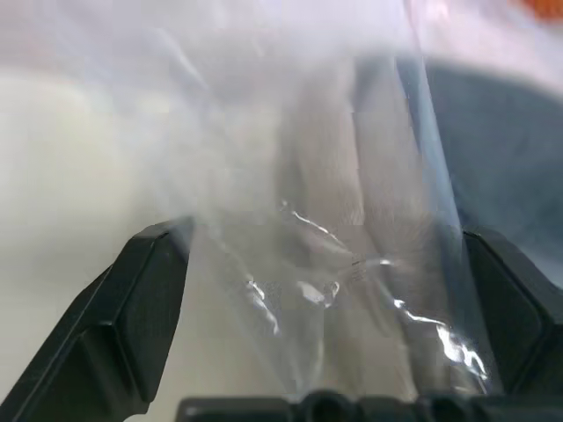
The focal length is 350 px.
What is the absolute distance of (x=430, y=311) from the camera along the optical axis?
0.284 ft

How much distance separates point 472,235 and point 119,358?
8.5cm

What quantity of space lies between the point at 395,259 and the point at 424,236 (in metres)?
0.01

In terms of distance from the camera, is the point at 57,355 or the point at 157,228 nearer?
the point at 57,355

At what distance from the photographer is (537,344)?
6.5 cm

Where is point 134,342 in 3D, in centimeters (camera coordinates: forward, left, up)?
(6.7, 2.8, -2.6)

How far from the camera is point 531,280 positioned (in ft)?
0.23

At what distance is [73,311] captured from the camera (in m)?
0.06

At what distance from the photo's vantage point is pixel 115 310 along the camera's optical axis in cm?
6.3

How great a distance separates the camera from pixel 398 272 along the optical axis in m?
0.09

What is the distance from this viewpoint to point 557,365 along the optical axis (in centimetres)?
6.3

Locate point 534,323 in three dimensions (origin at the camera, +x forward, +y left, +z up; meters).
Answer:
(0.066, -0.049, -0.022)

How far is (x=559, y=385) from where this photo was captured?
63mm

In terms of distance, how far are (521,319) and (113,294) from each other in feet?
0.27

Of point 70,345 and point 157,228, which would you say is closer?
point 70,345

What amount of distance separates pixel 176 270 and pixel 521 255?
8.3 centimetres

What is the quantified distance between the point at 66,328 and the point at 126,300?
0.01 meters

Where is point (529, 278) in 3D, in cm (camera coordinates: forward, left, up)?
(7.1, -5.2, -1.4)

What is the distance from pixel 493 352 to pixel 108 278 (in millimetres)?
86

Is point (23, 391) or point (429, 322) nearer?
point (23, 391)

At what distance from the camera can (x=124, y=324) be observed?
6.4 cm
